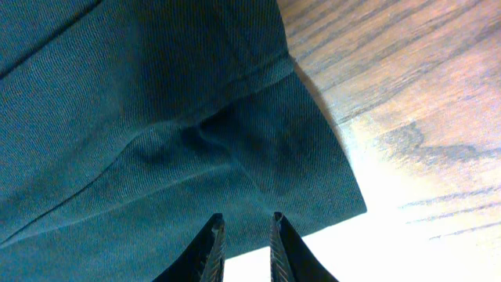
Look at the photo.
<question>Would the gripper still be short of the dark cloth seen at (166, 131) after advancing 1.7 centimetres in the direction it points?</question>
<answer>Yes</answer>
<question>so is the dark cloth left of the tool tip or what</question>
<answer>Yes</answer>
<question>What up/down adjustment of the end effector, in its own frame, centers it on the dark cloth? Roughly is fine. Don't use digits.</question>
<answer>Up by three centimetres</answer>
